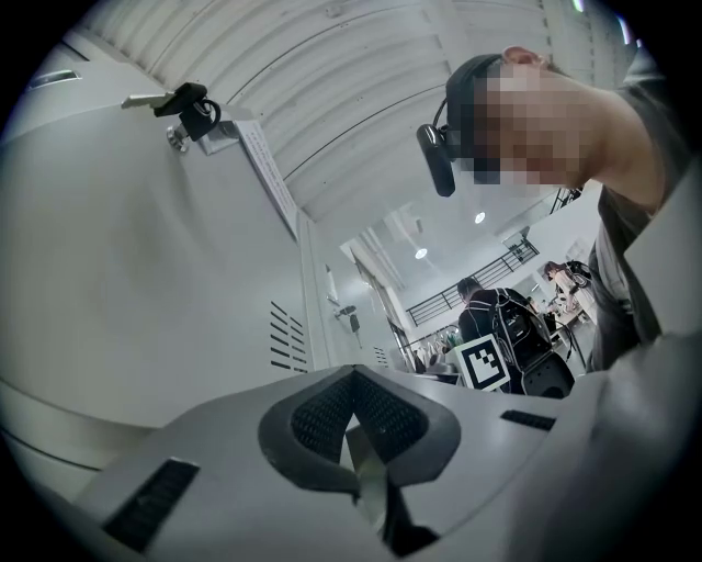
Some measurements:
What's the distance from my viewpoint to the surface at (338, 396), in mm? 85
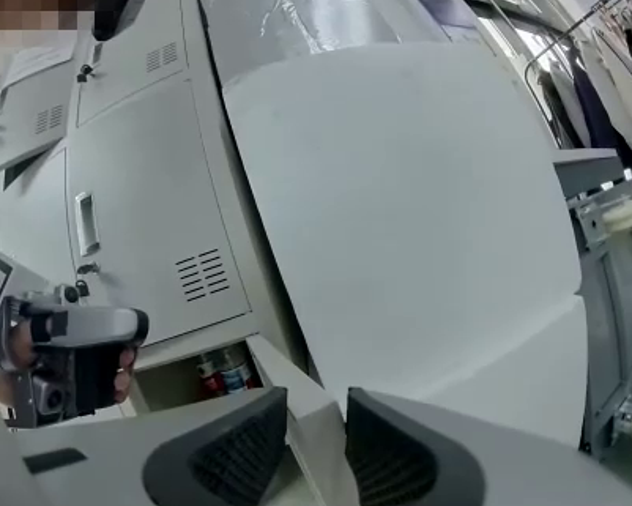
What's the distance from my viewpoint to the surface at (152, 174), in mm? 328
